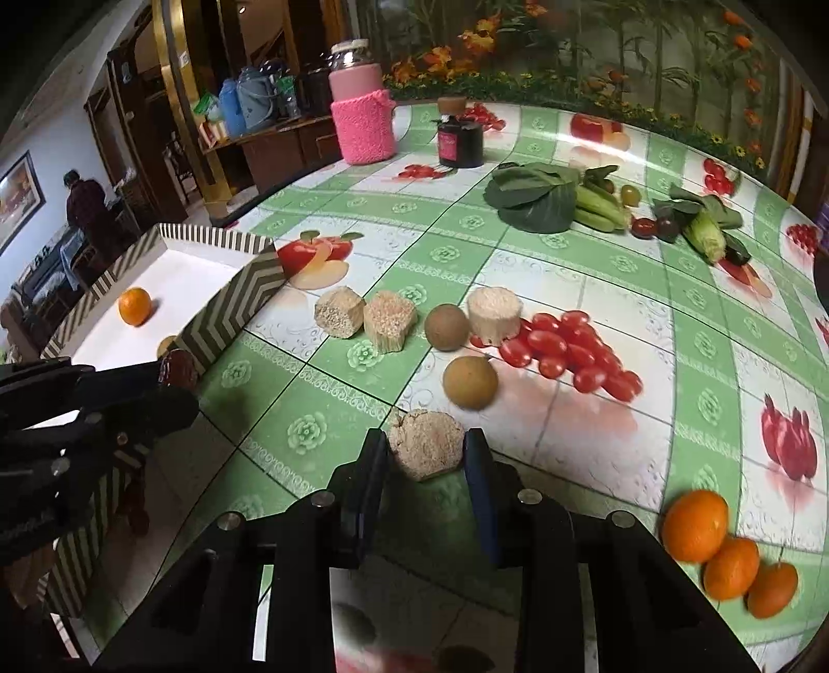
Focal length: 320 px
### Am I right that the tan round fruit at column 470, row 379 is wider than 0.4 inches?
yes

